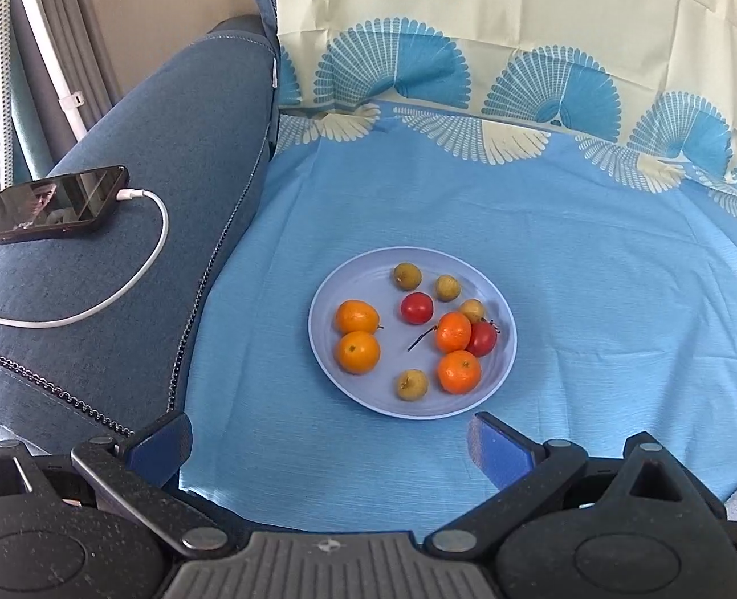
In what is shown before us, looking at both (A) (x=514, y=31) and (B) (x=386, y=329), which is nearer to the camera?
(B) (x=386, y=329)

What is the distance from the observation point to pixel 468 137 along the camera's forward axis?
2.025ft

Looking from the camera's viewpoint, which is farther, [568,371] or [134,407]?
[568,371]

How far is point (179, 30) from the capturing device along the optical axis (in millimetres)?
722

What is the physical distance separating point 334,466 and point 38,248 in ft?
0.952

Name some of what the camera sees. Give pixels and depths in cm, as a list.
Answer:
- phone (51, 205): 26.8 cm
- red fruits (417, 308): 39.5 cm
- oranges (357, 351): 35.2 cm
- plate (345, 297): 41.2 cm
- blue cloth (601, 286): 45.1 cm
- woven cloth (573, 274): 46.1 cm

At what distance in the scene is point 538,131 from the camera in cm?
61.7

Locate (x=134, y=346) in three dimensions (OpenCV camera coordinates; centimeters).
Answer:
(-17.0, 3.3, 27.5)

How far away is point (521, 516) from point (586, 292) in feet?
1.452

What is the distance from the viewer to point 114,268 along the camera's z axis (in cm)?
26.9

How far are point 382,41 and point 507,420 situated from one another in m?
0.559

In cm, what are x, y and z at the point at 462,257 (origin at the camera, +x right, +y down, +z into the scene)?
(10.7, -4.8, 47.2)

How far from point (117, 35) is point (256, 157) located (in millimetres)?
620

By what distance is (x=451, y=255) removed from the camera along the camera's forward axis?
0.473 metres

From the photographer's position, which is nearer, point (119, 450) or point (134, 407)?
point (119, 450)

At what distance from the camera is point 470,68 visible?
0.594m

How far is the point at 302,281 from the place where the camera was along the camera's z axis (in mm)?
435

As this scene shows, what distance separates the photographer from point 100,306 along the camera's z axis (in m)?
0.235
